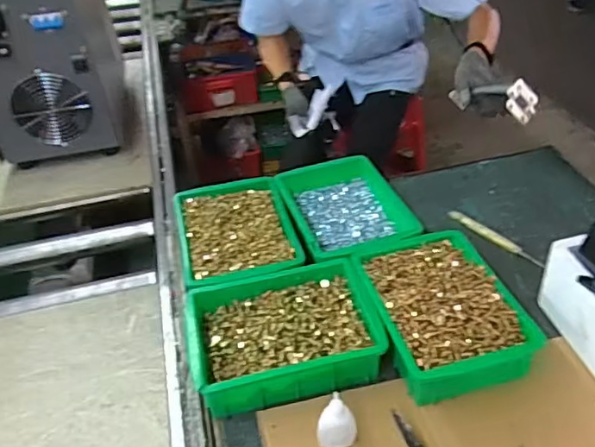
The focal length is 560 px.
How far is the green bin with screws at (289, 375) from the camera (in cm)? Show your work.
Edges: (188, 359), (380, 318)
Actual size ≈ 27.0 cm
Size in pixels = √((380 - 188)² + (359 - 318)²) = 196 px
Distance from the camera = focal length · actual size / size in pixels = 560 · 27.0 / 196 = 77.1 cm
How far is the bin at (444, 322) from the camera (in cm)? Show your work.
Edges: (426, 233), (486, 387)
Actual size ≈ 23.3 cm
Size in pixels = √((486 - 426)² + (387 - 233)²) = 165 px
Distance from the camera = focal length · actual size / size in pixels = 560 · 23.3 / 165 = 79.1 cm
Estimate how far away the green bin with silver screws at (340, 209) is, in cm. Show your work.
Edges: (275, 176), (422, 231)
Actual size ≈ 27.3 cm
Size in pixels = √((422 - 275)² + (231 - 176)²) = 157 px
Distance from the camera = focal length · actual size / size in pixels = 560 · 27.3 / 157 = 97.4 cm
